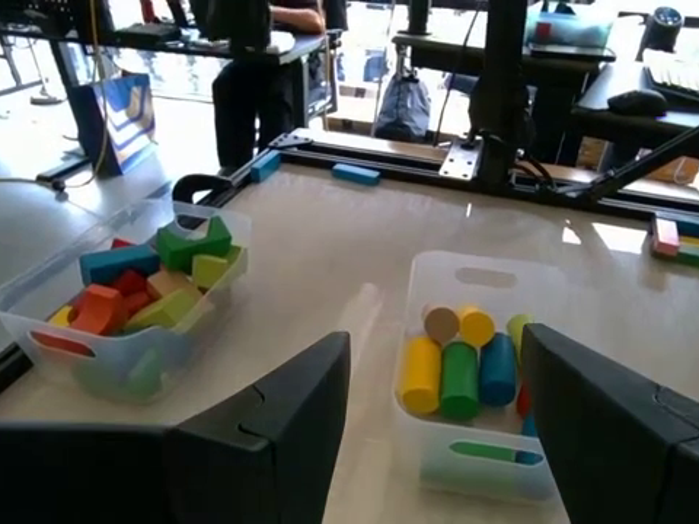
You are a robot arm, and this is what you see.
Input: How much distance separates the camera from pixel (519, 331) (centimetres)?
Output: 41.8 cm
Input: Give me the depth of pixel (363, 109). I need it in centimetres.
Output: 336.4 cm
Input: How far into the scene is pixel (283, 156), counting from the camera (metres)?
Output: 0.803 m
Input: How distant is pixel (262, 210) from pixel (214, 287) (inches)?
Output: 9.8 in
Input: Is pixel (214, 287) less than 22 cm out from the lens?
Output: No
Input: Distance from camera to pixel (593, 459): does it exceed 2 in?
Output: Yes
